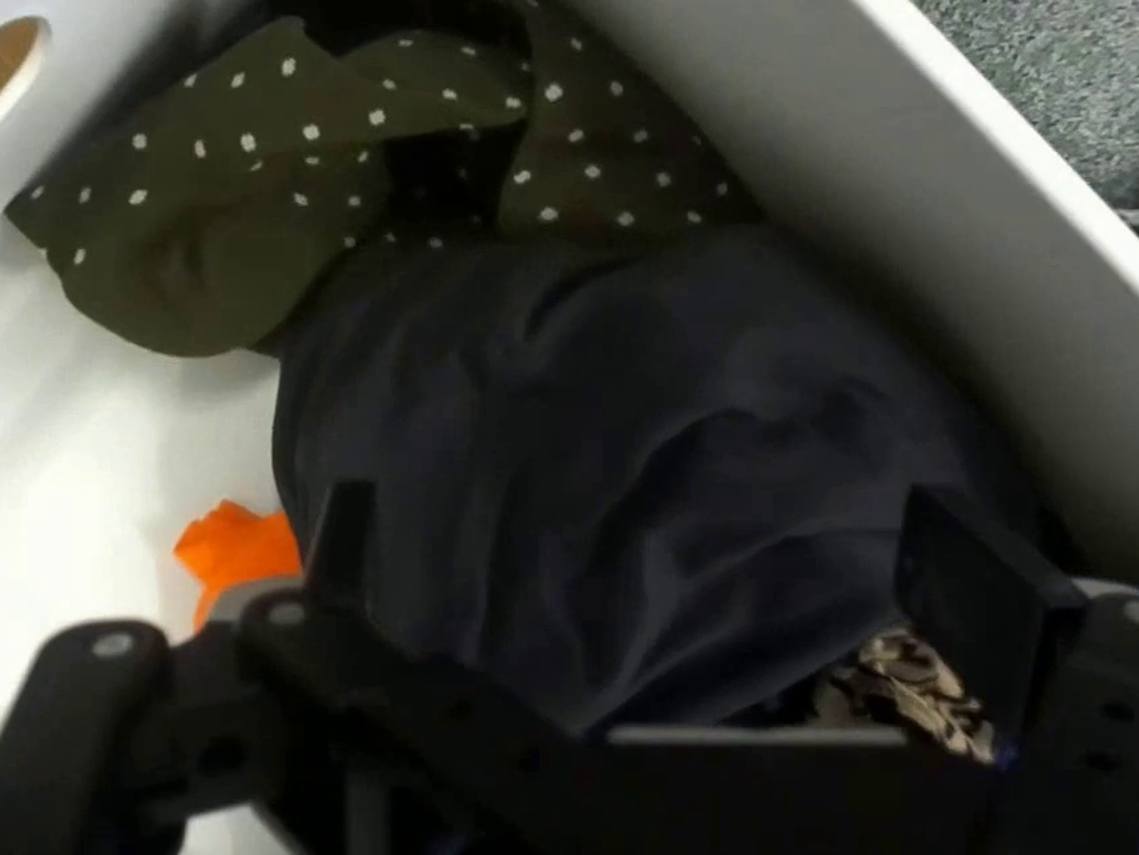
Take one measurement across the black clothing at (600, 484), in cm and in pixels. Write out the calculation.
Actual span ≈ 18.2 cm
Edges: (285, 504), (1010, 460)
Span in pixels = √((1010 - 285)² + (504 - 460)²) = 726 px
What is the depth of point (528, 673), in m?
0.240
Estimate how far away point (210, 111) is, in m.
0.224
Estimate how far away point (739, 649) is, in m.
0.228
